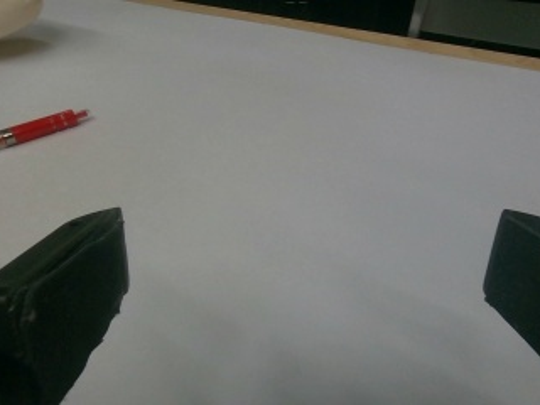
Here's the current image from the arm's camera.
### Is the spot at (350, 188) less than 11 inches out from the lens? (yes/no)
yes

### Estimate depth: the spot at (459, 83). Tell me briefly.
The spot at (459, 83) sits 12.5 inches from the camera.

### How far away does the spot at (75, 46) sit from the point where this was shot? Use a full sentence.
The camera is separated from the spot at (75, 46) by 15.7 inches.

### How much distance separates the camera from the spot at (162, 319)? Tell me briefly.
The spot at (162, 319) is at a depth of 6.2 inches.

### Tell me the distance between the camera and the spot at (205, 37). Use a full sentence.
The range from the camera to the spot at (205, 37) is 16.2 inches.

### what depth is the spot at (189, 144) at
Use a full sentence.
The distance from the camera to the spot at (189, 144) is 10.0 inches.

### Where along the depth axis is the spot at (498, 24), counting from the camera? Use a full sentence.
The spot at (498, 24) appears at a camera distance of 53.6 inches.

